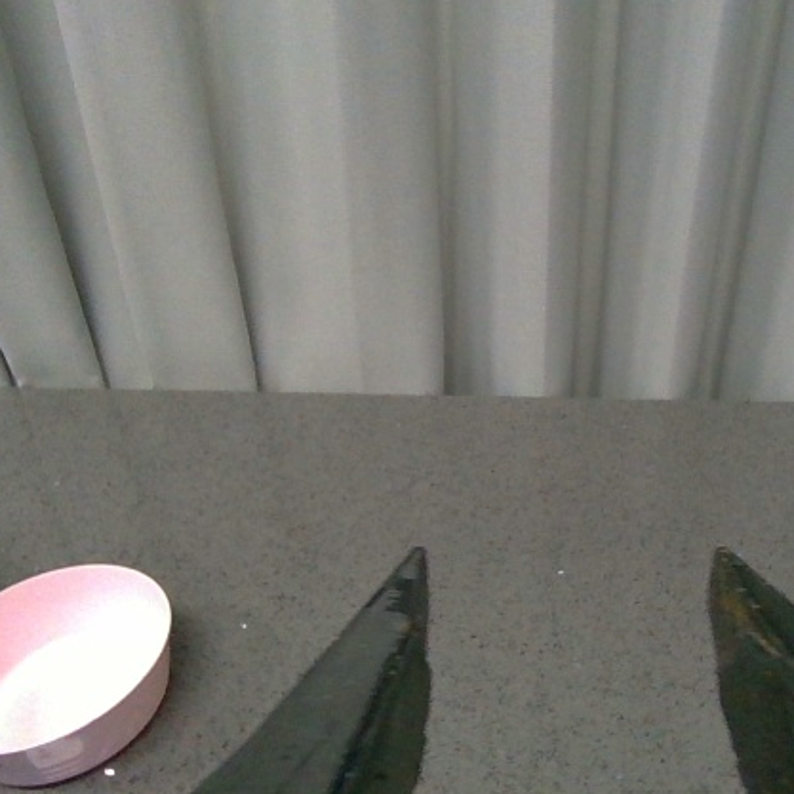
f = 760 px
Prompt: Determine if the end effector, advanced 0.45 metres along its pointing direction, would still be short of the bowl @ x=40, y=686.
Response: no

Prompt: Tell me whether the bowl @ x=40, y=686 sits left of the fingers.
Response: yes

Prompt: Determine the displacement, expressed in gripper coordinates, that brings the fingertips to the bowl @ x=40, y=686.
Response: left 0.260 metres; down 0.280 metres; forward 0.204 metres

